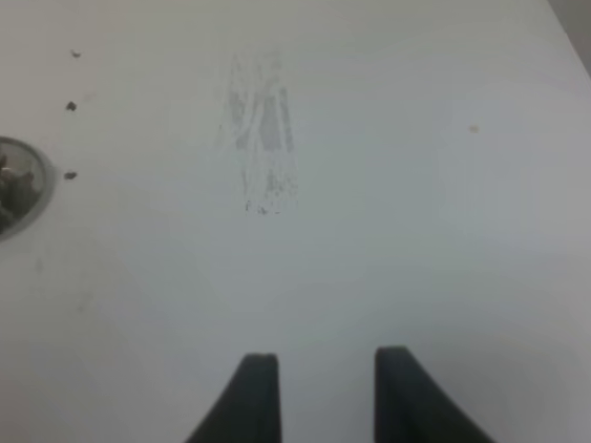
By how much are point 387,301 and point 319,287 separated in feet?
0.141

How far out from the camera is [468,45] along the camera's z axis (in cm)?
52.4

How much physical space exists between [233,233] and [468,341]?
0.163 metres

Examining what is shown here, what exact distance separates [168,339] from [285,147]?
0.167 meters

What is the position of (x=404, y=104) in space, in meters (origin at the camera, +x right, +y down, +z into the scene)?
(0.084, -0.090, 0.487)

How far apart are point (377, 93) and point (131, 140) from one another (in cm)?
19.1

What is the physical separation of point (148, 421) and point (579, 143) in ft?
1.141

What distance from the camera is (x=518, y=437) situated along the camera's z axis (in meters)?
0.338

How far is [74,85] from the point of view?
511mm

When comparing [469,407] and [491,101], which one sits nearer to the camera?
[469,407]

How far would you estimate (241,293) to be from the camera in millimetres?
394

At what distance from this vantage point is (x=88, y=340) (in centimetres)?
37.8

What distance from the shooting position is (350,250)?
0.411 m

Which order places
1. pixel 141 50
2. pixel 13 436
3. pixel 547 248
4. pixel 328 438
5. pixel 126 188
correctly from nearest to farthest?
pixel 13 436, pixel 328 438, pixel 547 248, pixel 126 188, pixel 141 50

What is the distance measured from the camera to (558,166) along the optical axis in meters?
0.447

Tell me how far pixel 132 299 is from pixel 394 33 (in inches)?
12.30

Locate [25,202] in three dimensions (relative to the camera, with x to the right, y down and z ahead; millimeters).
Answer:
(-182, -13, 429)

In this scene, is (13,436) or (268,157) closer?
(13,436)

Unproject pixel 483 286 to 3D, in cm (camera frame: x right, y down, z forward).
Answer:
(11.6, 4.0, 39.3)

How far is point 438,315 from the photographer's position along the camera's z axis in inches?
15.01

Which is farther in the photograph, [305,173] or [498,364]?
[305,173]

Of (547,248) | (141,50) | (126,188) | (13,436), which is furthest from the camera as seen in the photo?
(141,50)

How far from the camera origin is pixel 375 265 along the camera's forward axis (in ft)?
1.323
